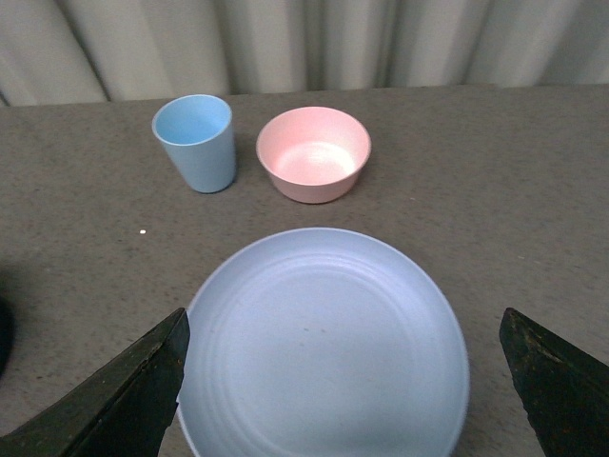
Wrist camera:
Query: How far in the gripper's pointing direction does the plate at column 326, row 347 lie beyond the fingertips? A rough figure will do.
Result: approximately 14 centimeters
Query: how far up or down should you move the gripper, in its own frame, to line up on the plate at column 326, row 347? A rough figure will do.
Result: 17 centimeters down
